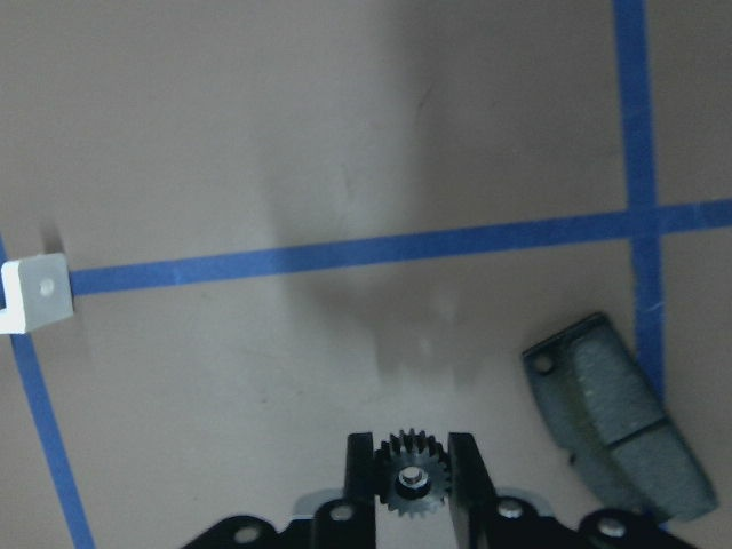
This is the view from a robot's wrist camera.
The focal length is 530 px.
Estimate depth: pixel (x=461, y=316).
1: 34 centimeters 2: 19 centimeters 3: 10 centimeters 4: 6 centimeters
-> 2
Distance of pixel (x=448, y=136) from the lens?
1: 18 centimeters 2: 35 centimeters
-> 1
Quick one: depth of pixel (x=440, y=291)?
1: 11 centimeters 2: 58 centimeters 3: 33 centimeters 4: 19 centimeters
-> 4
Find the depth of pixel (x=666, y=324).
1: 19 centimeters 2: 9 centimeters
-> 1
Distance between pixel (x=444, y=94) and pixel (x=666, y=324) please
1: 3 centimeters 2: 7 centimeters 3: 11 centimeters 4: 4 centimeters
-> 3
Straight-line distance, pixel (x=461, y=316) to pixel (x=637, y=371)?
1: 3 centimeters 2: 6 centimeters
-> 2
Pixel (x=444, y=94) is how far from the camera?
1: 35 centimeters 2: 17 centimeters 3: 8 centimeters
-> 2
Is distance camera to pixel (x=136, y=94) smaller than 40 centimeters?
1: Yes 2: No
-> 1
